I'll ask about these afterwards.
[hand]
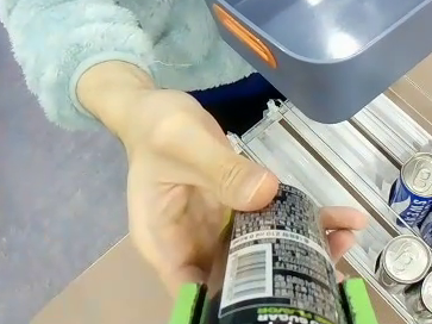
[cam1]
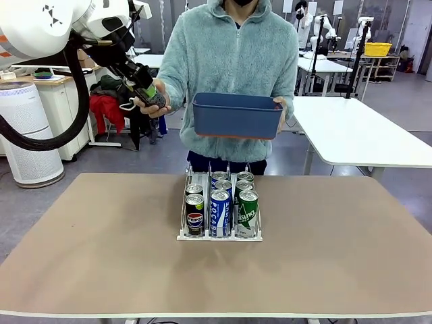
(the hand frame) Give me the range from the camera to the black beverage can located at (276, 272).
Roughly 12.0 cm.
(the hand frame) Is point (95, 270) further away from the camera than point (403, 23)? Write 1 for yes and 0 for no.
1
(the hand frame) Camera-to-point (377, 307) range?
Roughly 49.9 cm.
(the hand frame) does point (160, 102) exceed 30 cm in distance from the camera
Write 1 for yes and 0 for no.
0
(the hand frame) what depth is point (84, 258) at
Roughly 162.7 cm.
